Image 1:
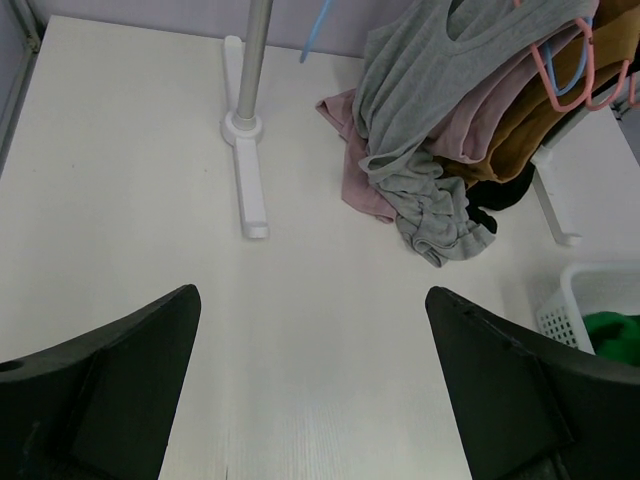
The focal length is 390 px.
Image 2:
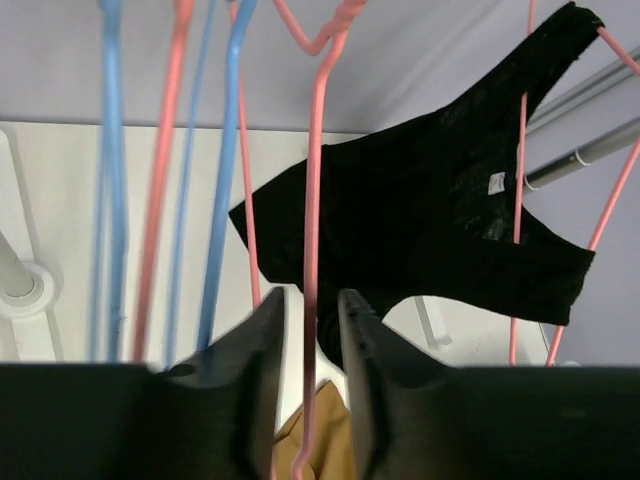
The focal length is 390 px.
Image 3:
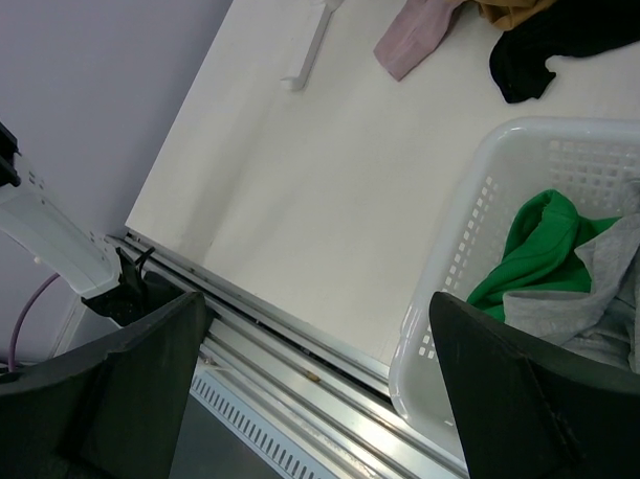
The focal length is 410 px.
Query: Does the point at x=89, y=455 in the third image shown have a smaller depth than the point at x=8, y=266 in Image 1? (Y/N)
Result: Y
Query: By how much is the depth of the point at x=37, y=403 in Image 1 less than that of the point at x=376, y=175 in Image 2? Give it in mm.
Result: 528
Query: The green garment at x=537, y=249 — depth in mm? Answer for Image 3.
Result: 341
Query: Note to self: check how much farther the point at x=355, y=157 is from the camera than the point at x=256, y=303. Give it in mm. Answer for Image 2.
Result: 102
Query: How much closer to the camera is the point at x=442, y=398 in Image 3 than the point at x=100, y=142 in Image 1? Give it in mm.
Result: 209
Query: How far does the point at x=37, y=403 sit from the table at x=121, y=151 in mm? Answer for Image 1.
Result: 554
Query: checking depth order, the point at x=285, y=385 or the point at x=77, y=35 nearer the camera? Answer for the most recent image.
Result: point at x=285, y=385
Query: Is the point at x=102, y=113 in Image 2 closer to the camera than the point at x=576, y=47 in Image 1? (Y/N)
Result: N
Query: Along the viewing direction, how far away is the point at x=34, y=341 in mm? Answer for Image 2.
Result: 389
